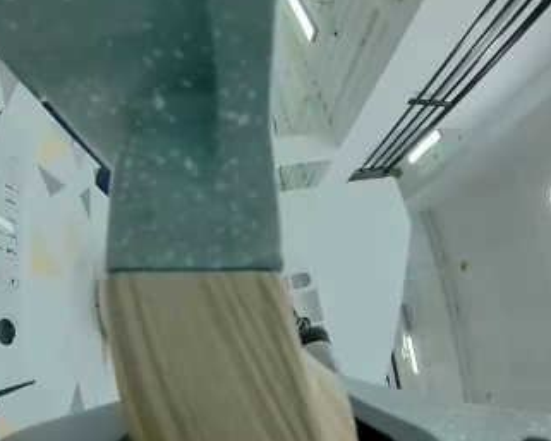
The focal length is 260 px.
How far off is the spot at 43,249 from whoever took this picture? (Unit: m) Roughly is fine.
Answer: 0.3 metres
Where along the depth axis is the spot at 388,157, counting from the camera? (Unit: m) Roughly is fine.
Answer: 3.7 metres
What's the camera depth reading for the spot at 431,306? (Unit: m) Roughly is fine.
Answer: 5.9 metres
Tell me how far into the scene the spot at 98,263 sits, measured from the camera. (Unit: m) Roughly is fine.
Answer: 0.5 metres
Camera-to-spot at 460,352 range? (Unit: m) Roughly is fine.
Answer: 4.9 metres
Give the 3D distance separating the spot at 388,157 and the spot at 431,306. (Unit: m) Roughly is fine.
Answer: 4.5 metres
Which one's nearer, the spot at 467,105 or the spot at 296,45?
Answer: the spot at 467,105
